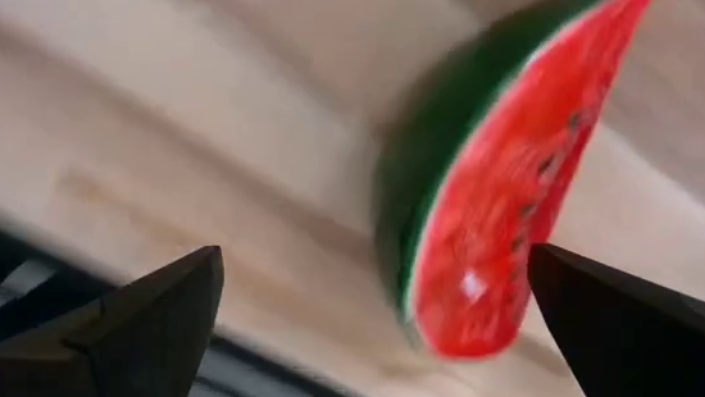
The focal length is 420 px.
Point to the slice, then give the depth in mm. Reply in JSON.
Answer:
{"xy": [503, 202], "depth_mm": 143}

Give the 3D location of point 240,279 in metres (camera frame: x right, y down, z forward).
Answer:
(-0.052, 0.038, 0.192)

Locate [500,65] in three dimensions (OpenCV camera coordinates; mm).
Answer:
(46, -41, 127)

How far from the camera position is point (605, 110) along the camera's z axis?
0.445ft

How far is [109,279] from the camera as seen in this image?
0.20m

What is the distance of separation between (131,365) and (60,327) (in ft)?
0.04

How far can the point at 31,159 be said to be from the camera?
161 mm

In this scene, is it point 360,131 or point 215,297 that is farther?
point 360,131

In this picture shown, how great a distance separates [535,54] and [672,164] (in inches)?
2.80

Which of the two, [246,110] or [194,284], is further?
[246,110]

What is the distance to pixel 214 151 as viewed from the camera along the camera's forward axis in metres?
0.15

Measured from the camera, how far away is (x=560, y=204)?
0.498 feet

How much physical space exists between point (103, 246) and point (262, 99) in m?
0.11

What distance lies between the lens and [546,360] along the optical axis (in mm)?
211

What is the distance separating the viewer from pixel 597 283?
0.08 meters

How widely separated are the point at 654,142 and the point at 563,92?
4.3cm

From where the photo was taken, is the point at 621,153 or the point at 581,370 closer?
the point at 581,370

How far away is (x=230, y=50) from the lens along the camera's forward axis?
0.13m
